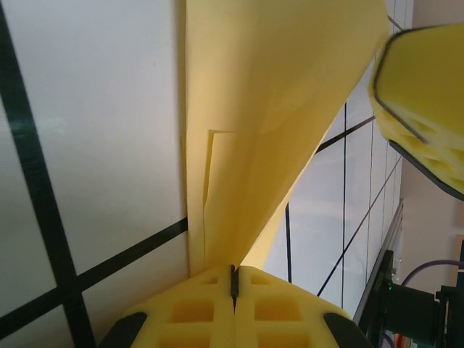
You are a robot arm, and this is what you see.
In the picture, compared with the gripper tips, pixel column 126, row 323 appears lower.
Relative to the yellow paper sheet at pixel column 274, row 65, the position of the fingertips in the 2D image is lower.
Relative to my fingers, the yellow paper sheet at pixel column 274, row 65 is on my right.
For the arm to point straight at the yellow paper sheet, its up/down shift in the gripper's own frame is 0.061 m up.
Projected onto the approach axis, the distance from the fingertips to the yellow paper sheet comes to 0.049 m.
